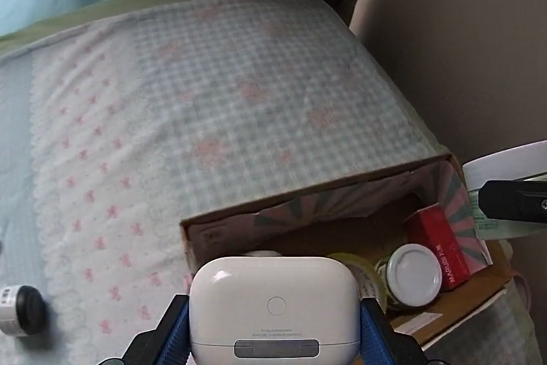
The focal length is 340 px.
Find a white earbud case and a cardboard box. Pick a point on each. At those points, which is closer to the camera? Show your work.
White earbud case: at (265, 318), depth ≈ 10.0 cm
Cardboard box: at (353, 215), depth ≈ 39.8 cm
Compare the depths: 10.0 < 39.8
Closer to the camera: white earbud case
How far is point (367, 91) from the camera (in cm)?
50.9
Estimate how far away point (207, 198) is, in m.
0.39
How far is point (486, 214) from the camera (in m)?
0.14
